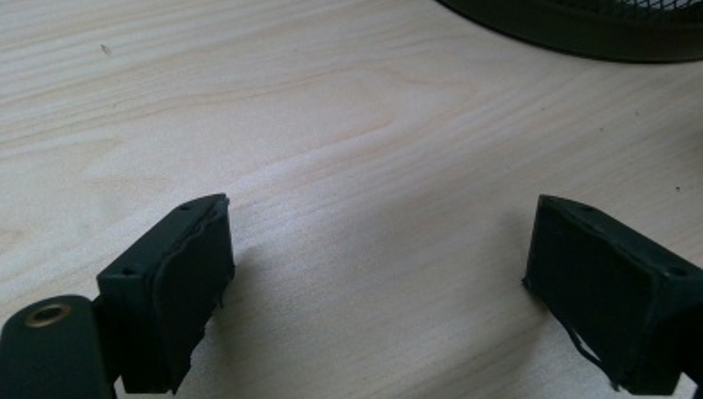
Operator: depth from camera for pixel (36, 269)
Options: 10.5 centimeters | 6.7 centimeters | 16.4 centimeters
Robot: 10.5 centimeters
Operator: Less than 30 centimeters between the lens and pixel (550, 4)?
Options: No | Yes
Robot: Yes
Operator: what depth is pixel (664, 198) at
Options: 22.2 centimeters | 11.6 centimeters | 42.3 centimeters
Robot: 11.6 centimeters
